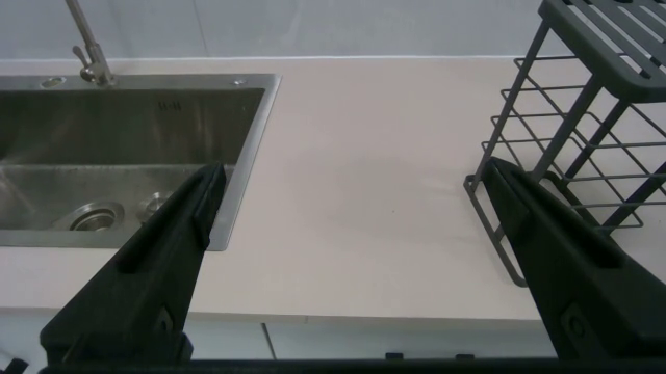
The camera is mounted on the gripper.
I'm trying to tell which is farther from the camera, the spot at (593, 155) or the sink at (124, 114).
The sink at (124, 114).
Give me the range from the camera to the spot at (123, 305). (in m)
~0.070 m.
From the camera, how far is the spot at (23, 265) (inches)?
~13.7 in.
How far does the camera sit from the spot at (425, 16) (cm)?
~66.7 cm.
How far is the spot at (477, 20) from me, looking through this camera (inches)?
~26.5 in.
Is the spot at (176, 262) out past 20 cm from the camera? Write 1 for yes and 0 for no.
0
